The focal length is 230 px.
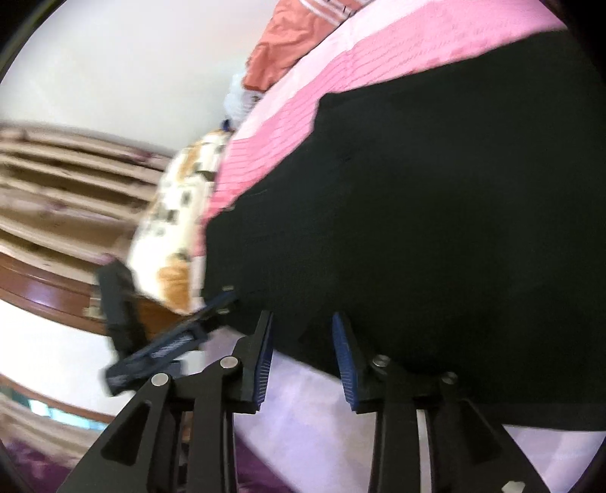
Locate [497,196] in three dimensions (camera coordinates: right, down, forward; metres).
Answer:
(0.092, -0.029, 0.078)

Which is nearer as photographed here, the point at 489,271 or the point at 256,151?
the point at 489,271

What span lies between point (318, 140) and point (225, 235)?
0.619 ft

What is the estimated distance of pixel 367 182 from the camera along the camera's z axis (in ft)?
0.476

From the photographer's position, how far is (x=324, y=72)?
0.871ft

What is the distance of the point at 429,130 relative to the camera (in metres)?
0.110

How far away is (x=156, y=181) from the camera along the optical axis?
953 millimetres

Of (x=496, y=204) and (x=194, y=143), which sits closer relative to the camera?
(x=496, y=204)

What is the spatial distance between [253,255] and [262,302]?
5.3 cm

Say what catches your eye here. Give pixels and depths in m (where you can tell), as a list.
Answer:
- wooden headboard [57,212]
- pants [436,212]: 0.106 m

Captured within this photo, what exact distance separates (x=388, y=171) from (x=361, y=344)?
0.341ft

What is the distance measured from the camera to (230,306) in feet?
0.645

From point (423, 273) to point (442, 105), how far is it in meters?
0.106

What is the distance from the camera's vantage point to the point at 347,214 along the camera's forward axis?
0.156 metres

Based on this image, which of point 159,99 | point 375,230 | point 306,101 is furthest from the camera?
point 159,99

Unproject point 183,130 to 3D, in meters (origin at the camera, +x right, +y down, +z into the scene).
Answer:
(-0.527, -0.565, 0.834)

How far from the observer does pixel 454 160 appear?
0.098 metres

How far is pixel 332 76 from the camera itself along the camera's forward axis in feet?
0.798
